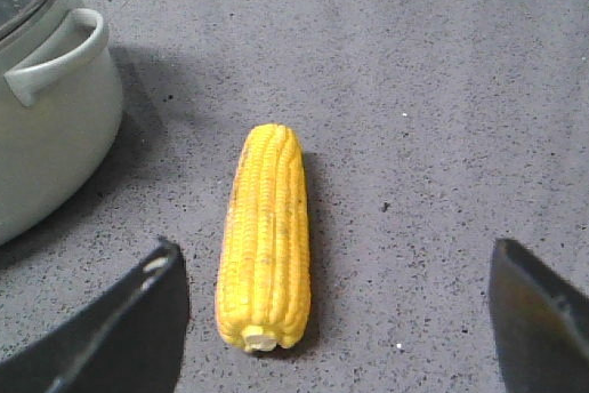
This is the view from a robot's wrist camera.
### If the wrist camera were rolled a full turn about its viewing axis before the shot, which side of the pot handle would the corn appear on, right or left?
right

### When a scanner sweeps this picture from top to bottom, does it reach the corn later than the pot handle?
yes

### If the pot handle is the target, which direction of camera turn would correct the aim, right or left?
left

